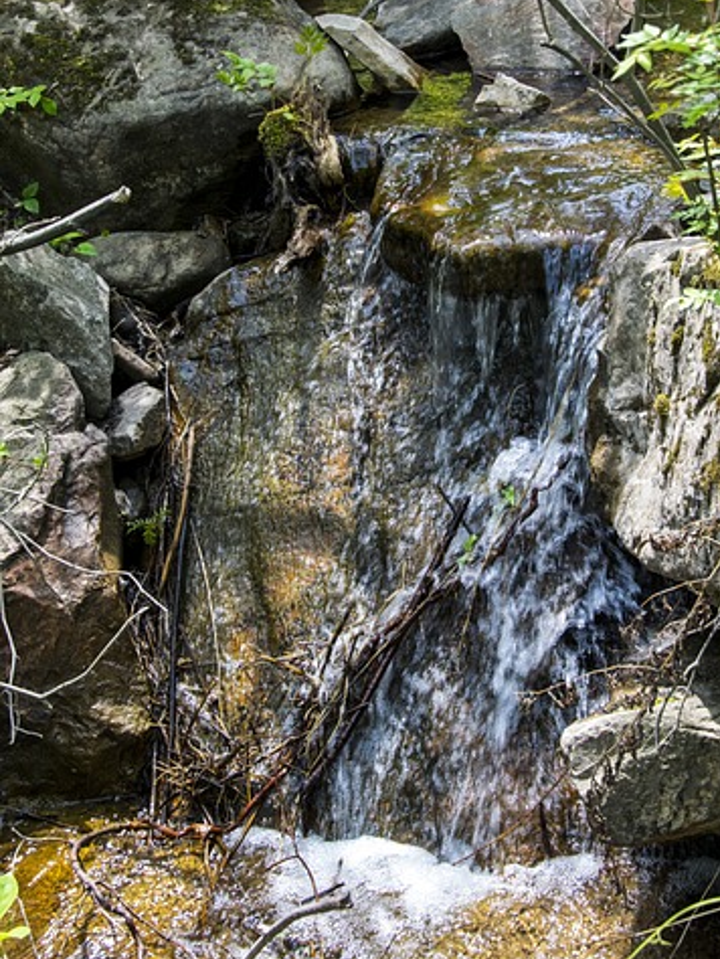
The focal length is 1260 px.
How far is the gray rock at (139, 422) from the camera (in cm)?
510.2
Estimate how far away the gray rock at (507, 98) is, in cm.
625.4
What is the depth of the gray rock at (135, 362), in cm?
533.6
